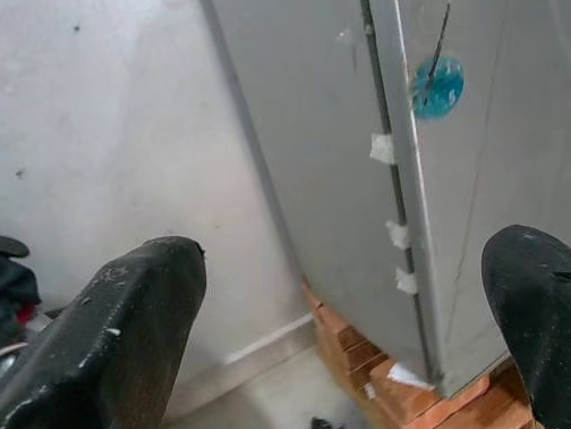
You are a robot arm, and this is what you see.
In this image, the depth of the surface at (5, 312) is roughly 66.5 cm.
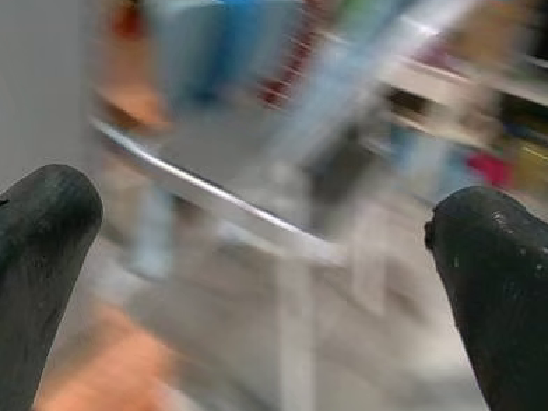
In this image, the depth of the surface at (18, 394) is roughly 7.2 cm.
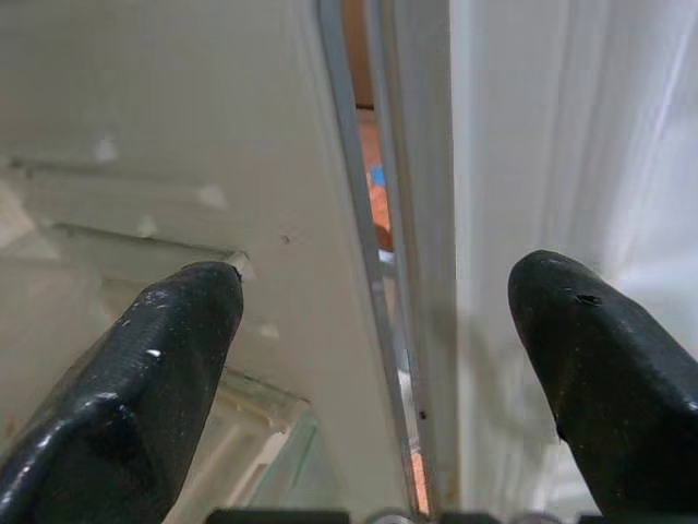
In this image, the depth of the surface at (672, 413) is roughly 5.7 cm.
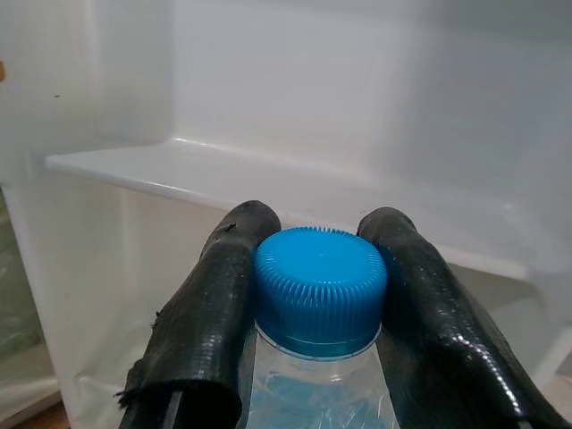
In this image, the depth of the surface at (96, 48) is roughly 24.5 cm.
